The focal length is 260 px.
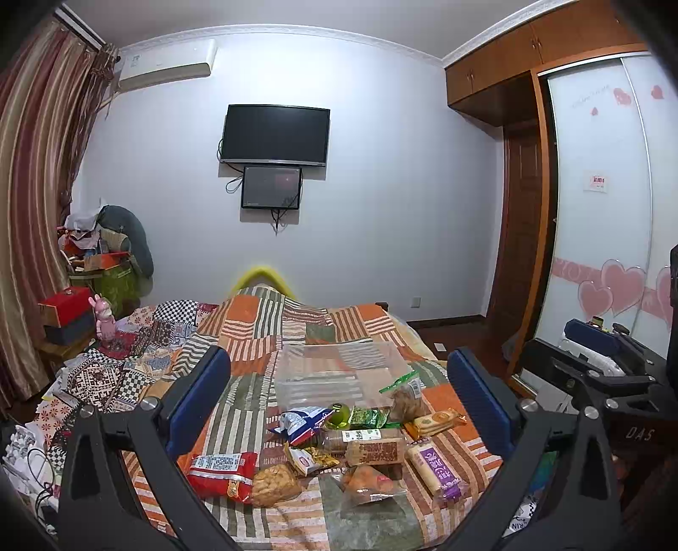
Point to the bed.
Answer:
(297,339)

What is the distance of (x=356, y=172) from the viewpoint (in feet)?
5.923

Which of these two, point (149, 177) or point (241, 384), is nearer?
point (241, 384)

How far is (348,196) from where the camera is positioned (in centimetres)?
183.5

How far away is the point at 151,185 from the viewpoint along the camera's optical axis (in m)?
1.448

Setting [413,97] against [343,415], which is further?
[413,97]

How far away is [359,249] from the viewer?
195.2 centimetres

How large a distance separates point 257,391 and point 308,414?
198mm

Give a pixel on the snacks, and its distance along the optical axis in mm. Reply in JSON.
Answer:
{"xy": [352, 445], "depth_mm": 288}

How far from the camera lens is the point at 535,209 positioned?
1.690 m

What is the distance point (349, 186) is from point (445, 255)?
1.032m

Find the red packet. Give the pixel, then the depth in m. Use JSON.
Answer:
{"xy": [223, 468], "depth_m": 0.263}

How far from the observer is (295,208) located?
1.696 meters

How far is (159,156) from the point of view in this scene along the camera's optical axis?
1416 millimetres

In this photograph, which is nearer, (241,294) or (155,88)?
(241,294)

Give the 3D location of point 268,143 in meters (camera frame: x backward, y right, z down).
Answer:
(-1.547, -0.475, -0.875)

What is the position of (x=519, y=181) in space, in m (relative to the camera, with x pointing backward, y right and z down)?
(-1.848, 1.632, -0.840)

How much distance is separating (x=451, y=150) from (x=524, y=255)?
111.3 cm

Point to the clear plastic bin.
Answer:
[339,373]

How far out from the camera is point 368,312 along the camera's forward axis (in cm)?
104.8

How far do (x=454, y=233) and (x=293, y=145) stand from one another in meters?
1.513
